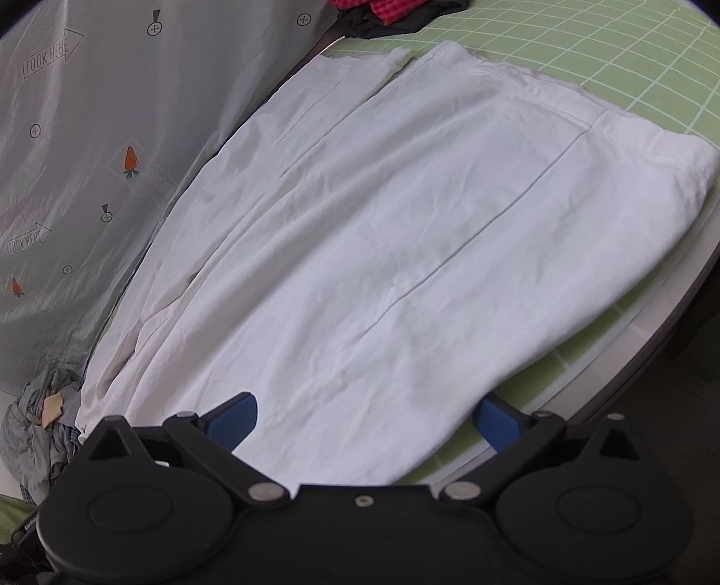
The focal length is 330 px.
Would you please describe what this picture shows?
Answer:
A gripper with blue-padded fingers is in front of a large white cloth item spread over a green gridded surface, with a grey printed curtain on the left and other fabric in the background.
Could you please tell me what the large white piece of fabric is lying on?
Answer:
The white fabric is lying on a green surface with a grid of white lines.
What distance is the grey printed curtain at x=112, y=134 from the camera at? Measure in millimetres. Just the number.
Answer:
410
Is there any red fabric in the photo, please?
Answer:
Yes, there is some red fabric near the top edge of the photo.
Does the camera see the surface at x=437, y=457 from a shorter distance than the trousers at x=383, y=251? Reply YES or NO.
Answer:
YES.
